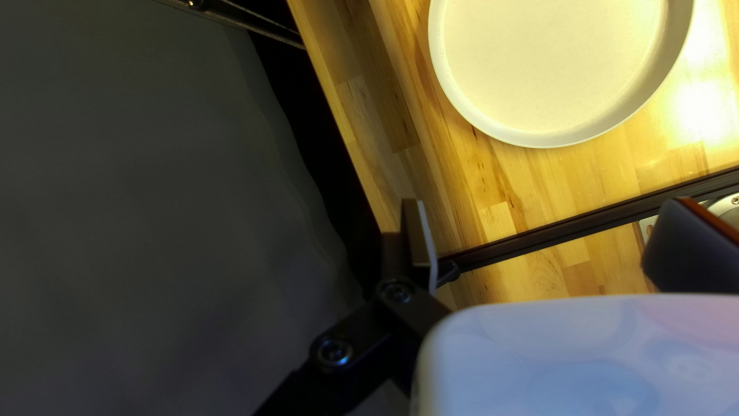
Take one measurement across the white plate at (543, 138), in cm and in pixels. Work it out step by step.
Physical span: about 22.6 cm
Edge pixels: (435, 74), (667, 74)
Apparent span = 667 - 435 = 232 px
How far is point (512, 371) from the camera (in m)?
0.07
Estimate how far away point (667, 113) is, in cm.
43.3
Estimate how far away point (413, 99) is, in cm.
46.3
